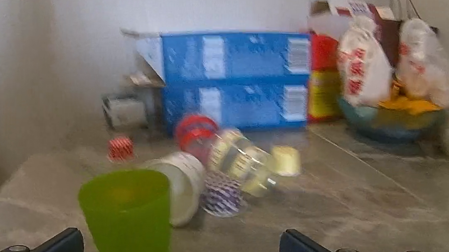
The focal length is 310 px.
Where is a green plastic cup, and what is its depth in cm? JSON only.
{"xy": [136, 239], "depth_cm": 21.9}
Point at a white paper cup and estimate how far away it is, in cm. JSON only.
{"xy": [184, 172], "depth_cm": 31.1}
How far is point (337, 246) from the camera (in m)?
0.264
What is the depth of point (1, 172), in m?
0.866
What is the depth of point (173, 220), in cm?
32.4
